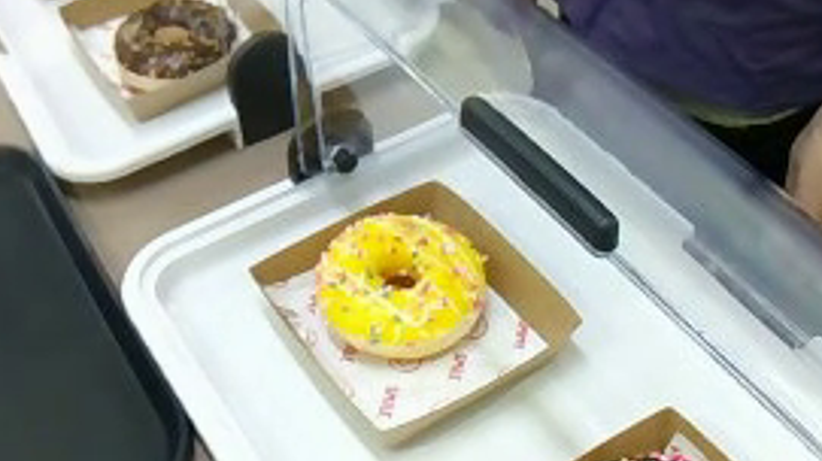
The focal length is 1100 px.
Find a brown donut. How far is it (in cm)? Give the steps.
Pixel: (180, 34)
Opposite edges: (120, 65), (225, 12)
Span in the image = √((225 - 120)² + (65 - 12)²) = 118 px
Physical span ≈ 8.9 cm
Depth = focal length · physical span / span in the image = 1100 · 8.9 / 118 = 83.0 cm
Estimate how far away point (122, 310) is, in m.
0.626
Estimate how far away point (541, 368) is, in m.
0.585
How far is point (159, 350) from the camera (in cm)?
58.5
